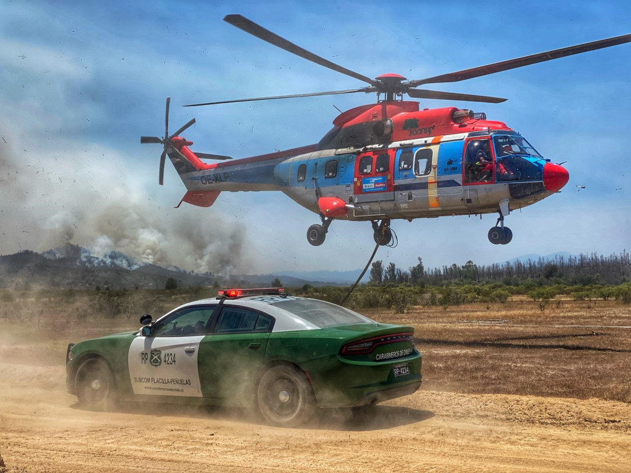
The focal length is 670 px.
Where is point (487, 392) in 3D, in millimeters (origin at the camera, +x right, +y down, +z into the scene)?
(2535, 2311, 9828)

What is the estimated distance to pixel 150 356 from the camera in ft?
28.6

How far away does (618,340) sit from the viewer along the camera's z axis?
1706 cm

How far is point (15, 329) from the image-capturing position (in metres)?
22.6

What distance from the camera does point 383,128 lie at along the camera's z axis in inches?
730

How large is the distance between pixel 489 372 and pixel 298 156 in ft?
36.0

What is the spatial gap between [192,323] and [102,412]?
171 cm

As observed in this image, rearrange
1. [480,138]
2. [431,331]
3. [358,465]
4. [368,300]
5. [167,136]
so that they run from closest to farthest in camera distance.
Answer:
[358,465] < [480,138] < [431,331] < [167,136] < [368,300]

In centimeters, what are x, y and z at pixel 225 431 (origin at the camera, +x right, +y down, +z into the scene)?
(-101, 220, 751)

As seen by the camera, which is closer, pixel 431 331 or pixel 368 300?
pixel 431 331

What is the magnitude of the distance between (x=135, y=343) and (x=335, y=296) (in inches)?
1008

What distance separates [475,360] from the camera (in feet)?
43.9

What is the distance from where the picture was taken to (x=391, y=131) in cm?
1855

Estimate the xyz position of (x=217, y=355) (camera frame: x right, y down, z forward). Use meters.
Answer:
(-1.20, 1.46, 8.18)

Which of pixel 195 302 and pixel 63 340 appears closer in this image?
pixel 195 302

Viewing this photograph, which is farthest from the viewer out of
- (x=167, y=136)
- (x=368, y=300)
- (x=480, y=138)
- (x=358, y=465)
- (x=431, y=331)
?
(x=368, y=300)

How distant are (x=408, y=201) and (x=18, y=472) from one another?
13.6 meters

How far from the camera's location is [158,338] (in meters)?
8.85

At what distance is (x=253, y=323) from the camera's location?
8.25 m

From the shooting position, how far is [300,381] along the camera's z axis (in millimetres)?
7555

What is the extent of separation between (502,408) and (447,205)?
32.4 ft

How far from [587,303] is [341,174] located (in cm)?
2196

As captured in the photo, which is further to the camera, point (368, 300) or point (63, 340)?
point (368, 300)
